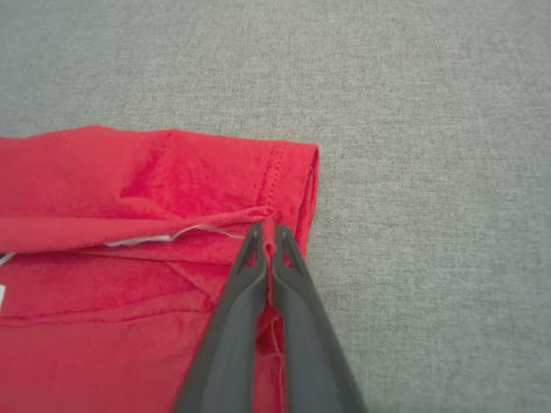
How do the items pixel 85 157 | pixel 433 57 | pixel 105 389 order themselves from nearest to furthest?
pixel 105 389
pixel 85 157
pixel 433 57

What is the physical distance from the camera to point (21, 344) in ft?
0.37

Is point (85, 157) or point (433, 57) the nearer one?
point (85, 157)

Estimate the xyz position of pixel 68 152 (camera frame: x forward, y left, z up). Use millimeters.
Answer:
(126, 98, 25)

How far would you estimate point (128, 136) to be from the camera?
0.426ft

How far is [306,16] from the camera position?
0.535 ft

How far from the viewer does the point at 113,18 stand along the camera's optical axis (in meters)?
0.18

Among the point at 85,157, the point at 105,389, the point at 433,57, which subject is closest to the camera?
the point at 105,389

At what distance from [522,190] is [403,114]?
5.8cm

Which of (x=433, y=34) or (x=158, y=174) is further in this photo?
(x=433, y=34)

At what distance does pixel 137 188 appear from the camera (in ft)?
0.41

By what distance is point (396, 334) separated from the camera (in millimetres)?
107

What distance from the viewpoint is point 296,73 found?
0.486 feet

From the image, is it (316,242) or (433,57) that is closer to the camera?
(316,242)

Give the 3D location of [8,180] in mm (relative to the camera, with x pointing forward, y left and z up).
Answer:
(128, 132, 13)

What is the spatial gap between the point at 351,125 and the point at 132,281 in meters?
0.12

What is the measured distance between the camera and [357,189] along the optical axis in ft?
0.41

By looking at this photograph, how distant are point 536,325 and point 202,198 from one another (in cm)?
13.8

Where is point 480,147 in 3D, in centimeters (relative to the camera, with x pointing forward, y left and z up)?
(12.8, -9.1, 2.6)

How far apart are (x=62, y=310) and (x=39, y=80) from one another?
14.2cm

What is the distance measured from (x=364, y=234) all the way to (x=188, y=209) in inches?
2.98

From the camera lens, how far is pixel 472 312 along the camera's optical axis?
0.354ft

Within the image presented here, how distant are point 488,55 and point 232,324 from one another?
17.9 centimetres
